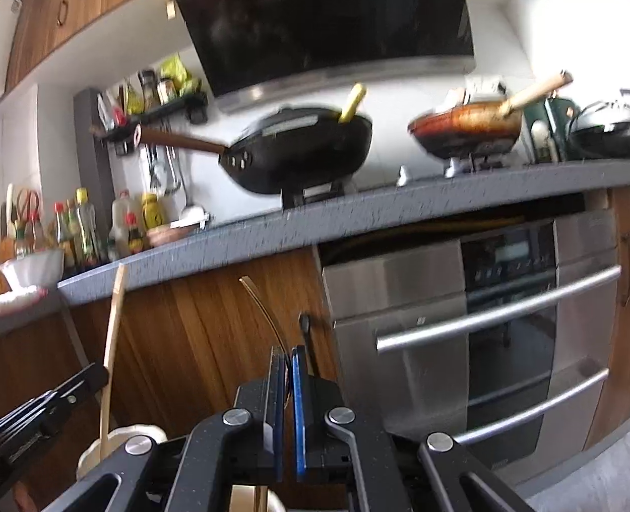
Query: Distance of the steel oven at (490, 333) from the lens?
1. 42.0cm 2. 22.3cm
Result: 1
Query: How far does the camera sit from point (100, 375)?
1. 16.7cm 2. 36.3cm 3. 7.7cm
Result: 1
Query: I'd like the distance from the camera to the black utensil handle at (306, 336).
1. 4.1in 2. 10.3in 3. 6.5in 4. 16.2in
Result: 4
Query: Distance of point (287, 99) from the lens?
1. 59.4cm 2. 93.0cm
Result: 2
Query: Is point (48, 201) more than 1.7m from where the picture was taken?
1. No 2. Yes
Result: 1
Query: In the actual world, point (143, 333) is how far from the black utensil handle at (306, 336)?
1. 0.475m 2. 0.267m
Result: 2
